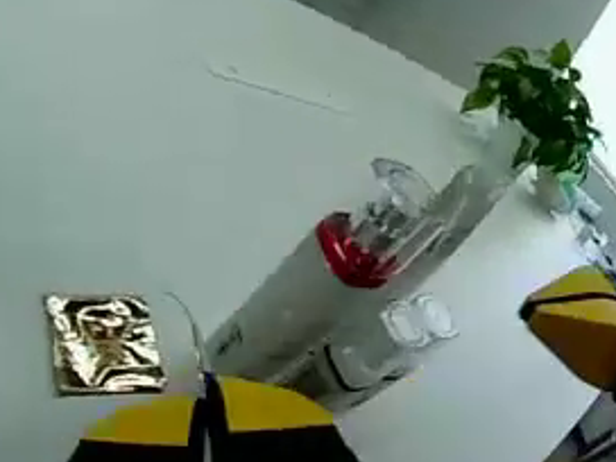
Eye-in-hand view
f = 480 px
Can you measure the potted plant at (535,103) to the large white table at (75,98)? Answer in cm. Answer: Straight line: 105.1 cm.
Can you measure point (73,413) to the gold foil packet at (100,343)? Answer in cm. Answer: Straight line: 4.7 cm.
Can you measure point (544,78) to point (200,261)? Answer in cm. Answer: Straight line: 109.9 cm.
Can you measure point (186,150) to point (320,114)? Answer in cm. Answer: Straight line: 30.2 cm.
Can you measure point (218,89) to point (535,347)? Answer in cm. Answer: Straight line: 54.8 cm.
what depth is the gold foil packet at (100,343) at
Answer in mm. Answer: Approximately 246 mm.
